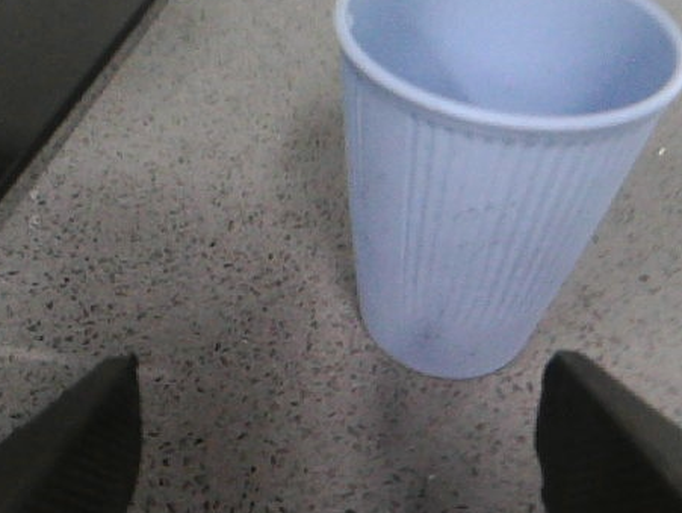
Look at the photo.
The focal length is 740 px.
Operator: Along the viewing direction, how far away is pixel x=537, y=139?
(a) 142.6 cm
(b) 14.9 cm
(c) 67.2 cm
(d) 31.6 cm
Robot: (b) 14.9 cm
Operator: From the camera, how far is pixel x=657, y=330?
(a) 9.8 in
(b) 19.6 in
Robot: (a) 9.8 in
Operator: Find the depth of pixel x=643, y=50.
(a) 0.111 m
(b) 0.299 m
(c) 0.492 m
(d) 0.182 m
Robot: (d) 0.182 m
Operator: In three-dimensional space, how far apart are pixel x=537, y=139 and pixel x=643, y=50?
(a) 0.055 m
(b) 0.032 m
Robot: (a) 0.055 m
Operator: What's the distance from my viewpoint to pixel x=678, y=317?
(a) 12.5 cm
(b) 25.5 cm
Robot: (b) 25.5 cm
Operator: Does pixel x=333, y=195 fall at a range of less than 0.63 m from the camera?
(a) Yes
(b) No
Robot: (a) Yes
